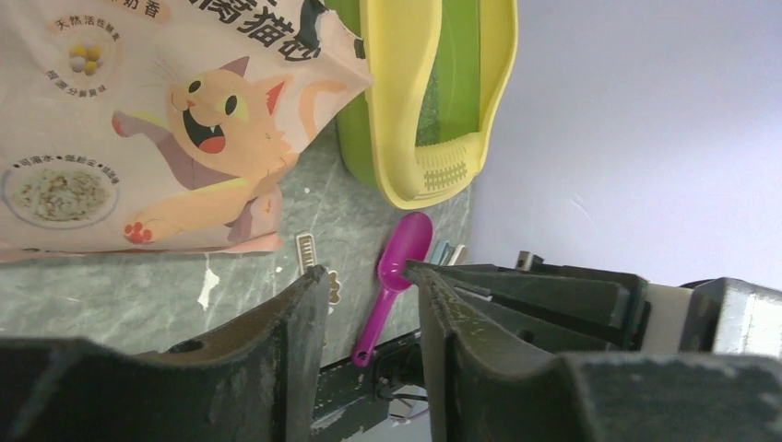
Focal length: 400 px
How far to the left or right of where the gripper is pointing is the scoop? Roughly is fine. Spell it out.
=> three centimetres right
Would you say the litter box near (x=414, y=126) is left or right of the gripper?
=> right
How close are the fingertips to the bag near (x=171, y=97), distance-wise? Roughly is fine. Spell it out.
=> seventeen centimetres
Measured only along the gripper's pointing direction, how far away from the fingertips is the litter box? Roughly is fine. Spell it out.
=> twenty-seven centimetres
